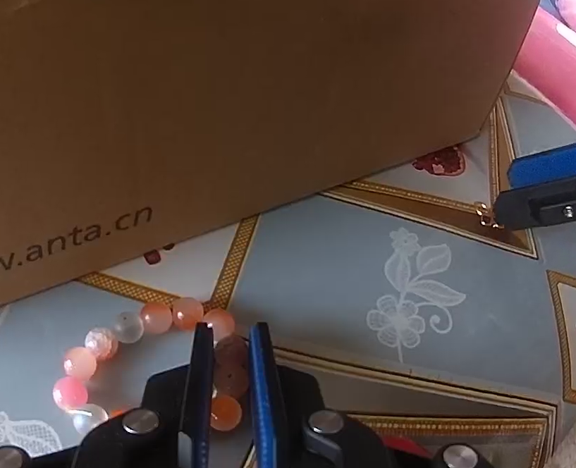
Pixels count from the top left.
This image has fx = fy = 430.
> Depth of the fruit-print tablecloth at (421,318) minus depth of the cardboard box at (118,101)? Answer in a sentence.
My estimate is 5.8 cm.
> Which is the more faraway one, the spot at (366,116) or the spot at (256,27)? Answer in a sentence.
That's the spot at (366,116).
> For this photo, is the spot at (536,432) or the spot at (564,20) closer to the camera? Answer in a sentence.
That would be the spot at (536,432).
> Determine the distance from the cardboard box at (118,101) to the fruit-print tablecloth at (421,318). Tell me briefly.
Roughly 12.2 cm.
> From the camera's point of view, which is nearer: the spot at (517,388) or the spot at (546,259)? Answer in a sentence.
The nearer one is the spot at (517,388).
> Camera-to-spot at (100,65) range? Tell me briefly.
Maybe 8.3 cm.
